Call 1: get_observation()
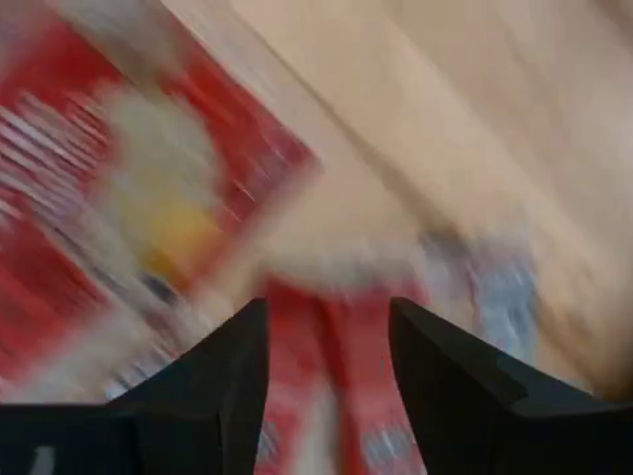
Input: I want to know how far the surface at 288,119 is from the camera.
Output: Estimated at 17.8 centimeters.
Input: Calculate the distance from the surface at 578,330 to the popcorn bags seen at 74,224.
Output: About 24.2 centimeters apart.
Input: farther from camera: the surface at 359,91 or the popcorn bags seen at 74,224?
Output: The more distant is the surface at 359,91.
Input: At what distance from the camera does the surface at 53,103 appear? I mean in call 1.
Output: Looks like 13.1 centimeters.
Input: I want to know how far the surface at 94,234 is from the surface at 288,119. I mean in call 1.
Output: 8.7 centimeters
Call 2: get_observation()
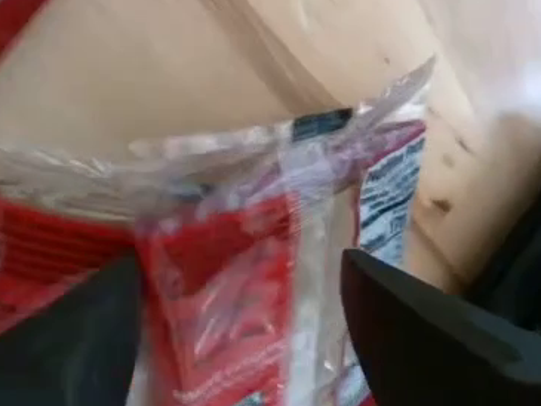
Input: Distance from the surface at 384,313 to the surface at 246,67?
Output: Roughly 6.9 centimeters.
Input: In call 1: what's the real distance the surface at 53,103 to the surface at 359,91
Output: The distance is about 11.6 centimeters.
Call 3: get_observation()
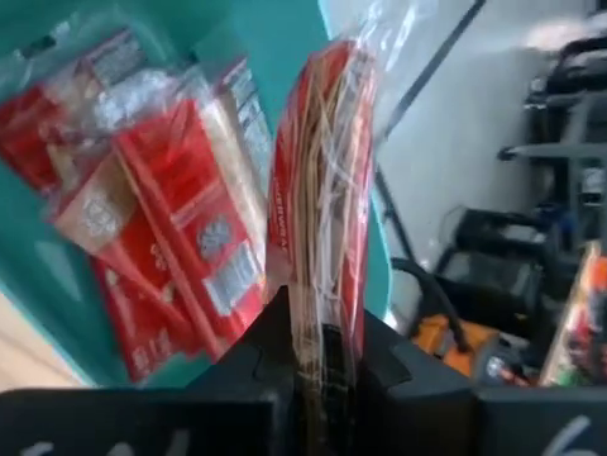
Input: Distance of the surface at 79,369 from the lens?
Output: I'd say 19.8 centimeters.
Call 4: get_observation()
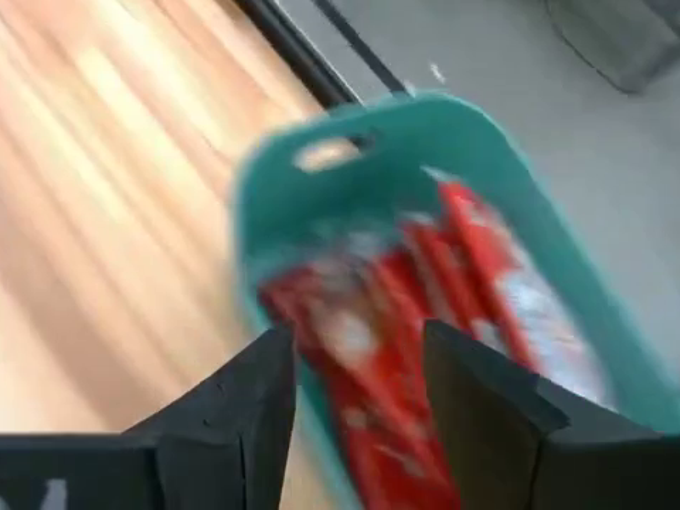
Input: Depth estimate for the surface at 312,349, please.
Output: I'd say 26.0 centimeters.
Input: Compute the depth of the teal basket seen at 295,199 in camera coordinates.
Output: I'd estimate 31.1 centimeters.
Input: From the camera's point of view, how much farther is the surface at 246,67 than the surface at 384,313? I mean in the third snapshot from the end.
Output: About 3.4 centimeters further away.
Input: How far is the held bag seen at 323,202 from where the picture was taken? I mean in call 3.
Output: It's 7.3 centimeters away.
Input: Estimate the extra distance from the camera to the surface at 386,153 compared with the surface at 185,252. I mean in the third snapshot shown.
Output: It's 173.0 centimeters deeper.
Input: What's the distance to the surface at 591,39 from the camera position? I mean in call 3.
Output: It's 336.2 centimeters away.
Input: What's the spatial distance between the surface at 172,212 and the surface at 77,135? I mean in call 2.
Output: Just about 2.8 centimeters.
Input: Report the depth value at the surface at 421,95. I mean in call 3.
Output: Roughly 209.9 centimeters.
